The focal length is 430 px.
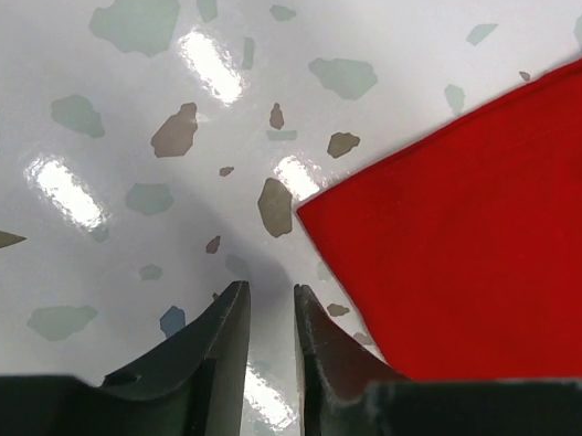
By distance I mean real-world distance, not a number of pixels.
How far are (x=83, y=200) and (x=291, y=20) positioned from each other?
0.092 meters

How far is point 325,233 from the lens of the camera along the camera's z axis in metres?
0.159

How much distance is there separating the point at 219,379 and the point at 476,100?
0.137 meters

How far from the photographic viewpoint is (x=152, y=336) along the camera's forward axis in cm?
15.2

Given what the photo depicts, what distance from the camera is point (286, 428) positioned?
168 mm

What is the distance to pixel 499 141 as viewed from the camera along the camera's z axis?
16.7cm

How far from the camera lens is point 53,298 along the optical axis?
0.144 m

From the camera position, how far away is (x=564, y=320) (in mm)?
186

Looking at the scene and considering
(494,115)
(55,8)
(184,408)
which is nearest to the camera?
(184,408)

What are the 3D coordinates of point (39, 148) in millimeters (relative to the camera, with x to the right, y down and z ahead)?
(-80, -22, 137)

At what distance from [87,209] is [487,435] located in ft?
0.457

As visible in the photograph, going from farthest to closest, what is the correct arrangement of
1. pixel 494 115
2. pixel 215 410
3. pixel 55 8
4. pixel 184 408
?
pixel 494 115 → pixel 55 8 → pixel 215 410 → pixel 184 408

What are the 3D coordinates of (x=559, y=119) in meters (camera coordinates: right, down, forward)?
(0.107, -0.039, 0.169)

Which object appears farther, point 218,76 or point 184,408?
point 218,76

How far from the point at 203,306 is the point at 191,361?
0.073 meters

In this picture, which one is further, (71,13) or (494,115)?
(494,115)

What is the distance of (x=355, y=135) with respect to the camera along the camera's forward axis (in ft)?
0.513

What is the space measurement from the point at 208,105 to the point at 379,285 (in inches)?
3.59

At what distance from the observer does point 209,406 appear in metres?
0.087

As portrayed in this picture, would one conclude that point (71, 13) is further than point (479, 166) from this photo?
No

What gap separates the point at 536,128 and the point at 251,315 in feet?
0.435

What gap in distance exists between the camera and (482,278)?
0.571ft

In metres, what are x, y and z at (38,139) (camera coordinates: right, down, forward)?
(-0.080, -0.025, 0.136)
